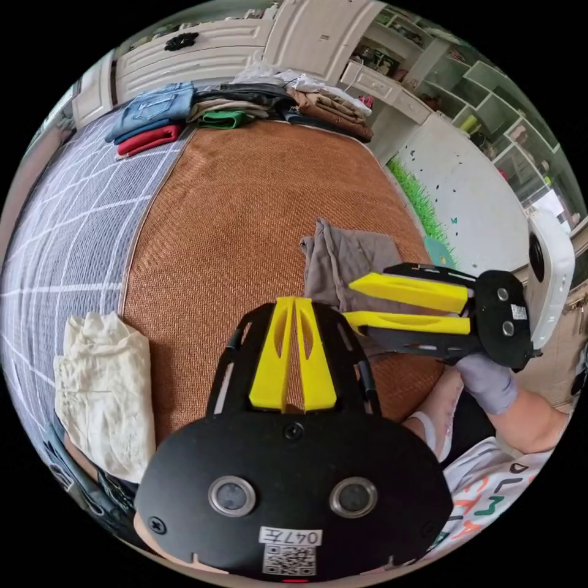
the t-shirt near (349, 263) camera range - 20.6 inches
the surface at (190, 379) depth value - 13.7 inches
est. distance the t-shirt near (349, 263) to the surface at (409, 196) - 110.8 inches
the surface at (157, 244) depth estimate - 16.1 inches
